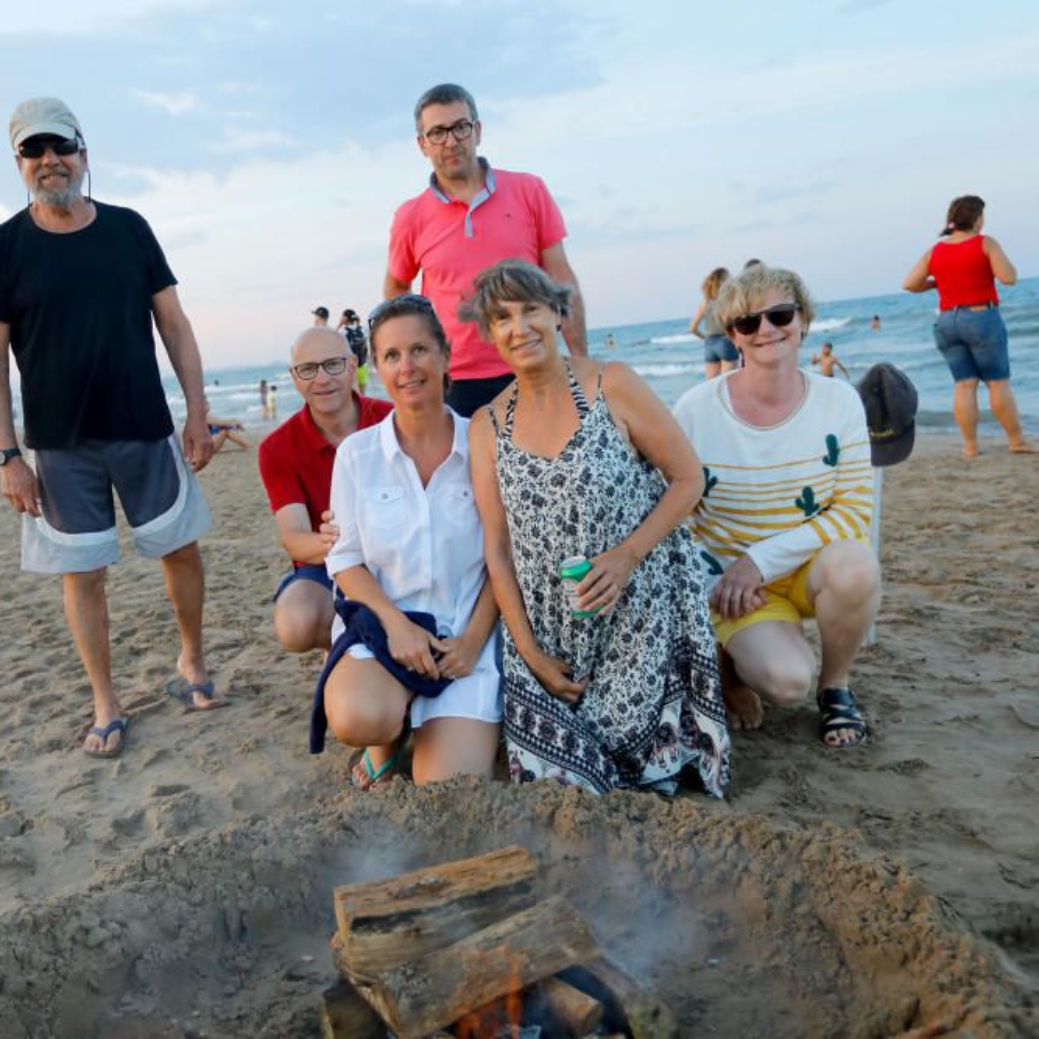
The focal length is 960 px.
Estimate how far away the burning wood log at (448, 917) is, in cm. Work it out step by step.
Edge pixels: (331, 939), (539, 891)
True size ≈ 41.3 cm
Size in the image = √((539 − 331)² + (939 − 891)²) = 213 px
Depth = focal length × true size ÷ size in the image = 960 × 41.3 ÷ 213 = 186.1 cm
